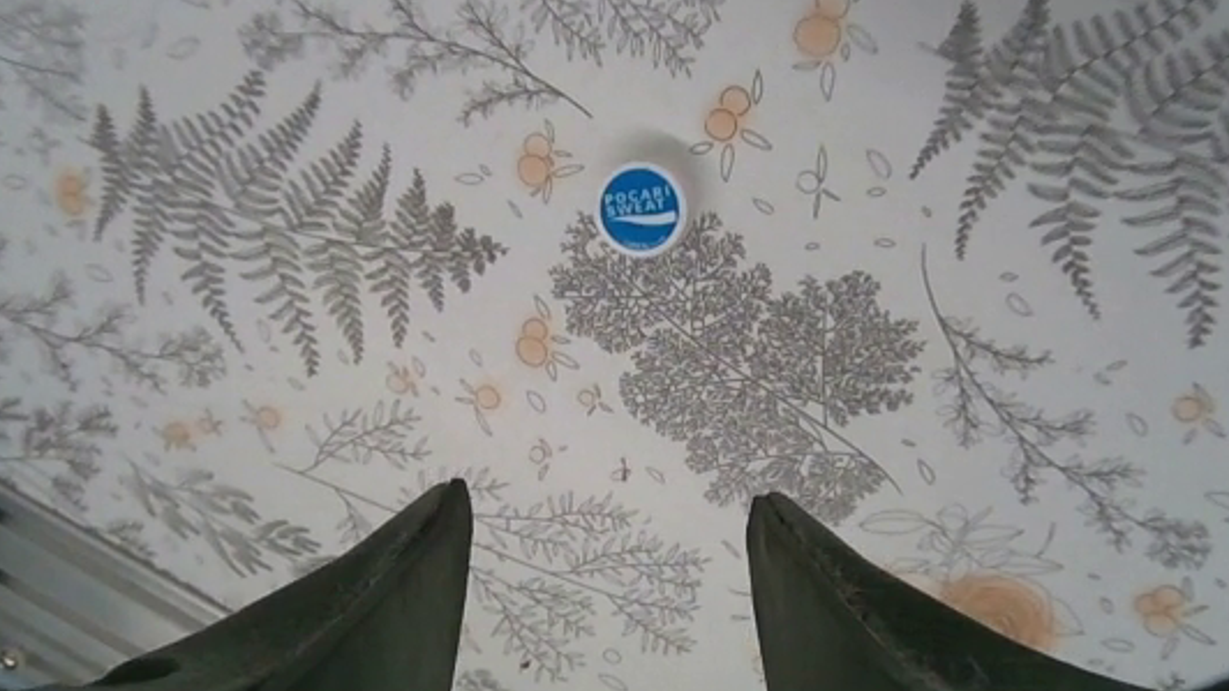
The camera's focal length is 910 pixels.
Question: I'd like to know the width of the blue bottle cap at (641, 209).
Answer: 0.03 m

